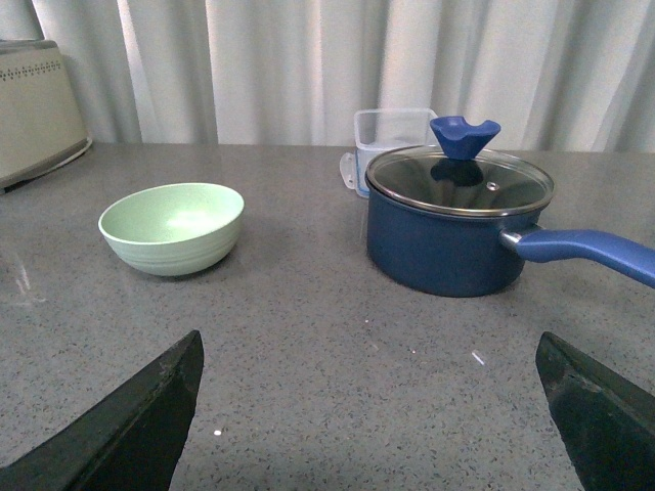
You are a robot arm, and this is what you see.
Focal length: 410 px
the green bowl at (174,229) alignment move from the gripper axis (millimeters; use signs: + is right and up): [-181, -138]
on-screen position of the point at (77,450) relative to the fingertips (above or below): below
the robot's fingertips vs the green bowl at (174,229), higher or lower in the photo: lower
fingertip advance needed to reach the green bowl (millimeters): 328
